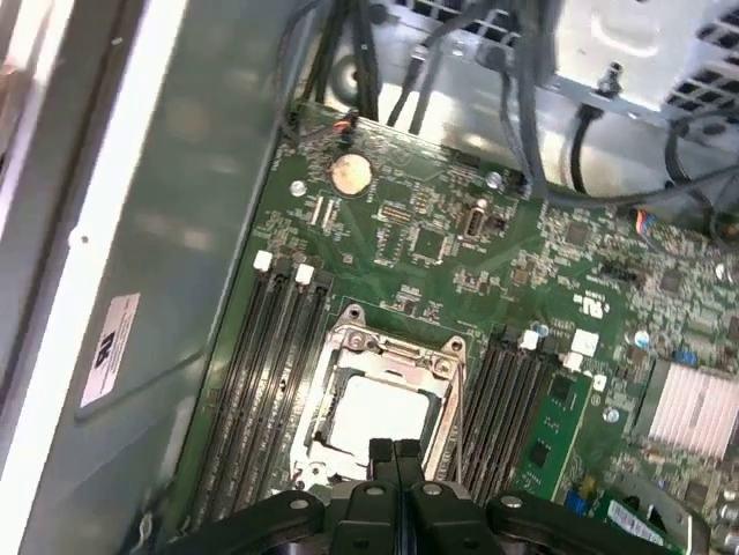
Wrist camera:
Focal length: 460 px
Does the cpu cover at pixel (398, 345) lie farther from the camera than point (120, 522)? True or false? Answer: true
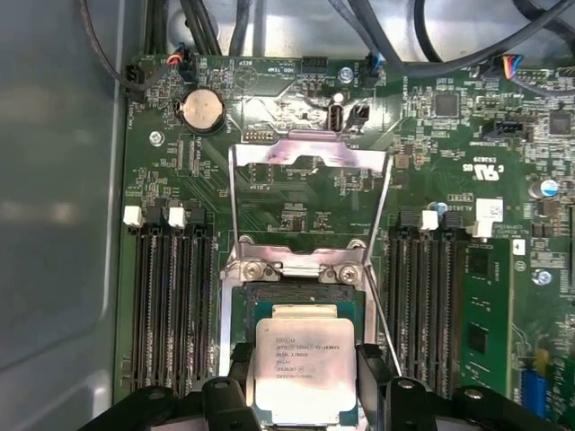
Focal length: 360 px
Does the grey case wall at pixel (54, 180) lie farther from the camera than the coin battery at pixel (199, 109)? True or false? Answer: false
